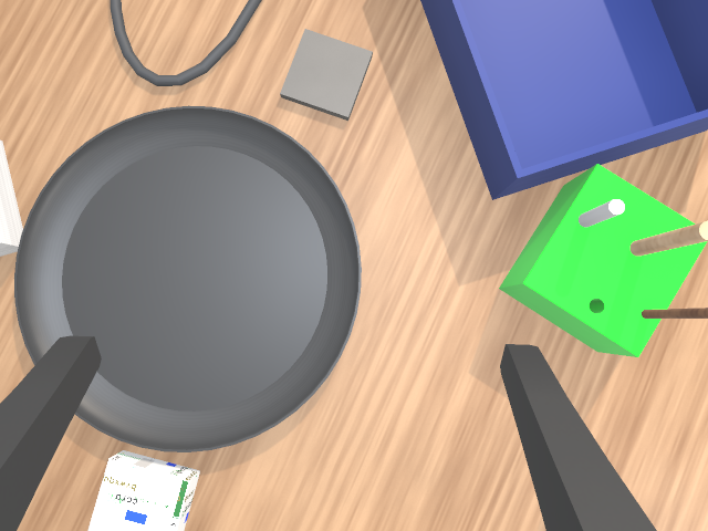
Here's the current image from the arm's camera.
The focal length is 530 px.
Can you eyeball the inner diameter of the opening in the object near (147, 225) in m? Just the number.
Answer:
0.20
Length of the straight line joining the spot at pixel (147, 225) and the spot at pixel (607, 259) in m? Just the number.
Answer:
0.27
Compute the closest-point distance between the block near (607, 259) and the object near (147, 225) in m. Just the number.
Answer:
0.08
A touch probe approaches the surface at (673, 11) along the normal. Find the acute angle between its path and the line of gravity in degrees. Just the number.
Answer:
90
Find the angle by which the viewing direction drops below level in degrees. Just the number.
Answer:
84
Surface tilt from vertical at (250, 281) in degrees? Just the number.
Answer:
90
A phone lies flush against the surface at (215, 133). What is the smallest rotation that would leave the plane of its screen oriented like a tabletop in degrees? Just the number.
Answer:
23
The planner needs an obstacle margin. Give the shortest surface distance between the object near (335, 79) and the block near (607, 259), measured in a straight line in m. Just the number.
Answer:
0.14
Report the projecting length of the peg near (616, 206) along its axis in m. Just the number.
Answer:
0.03
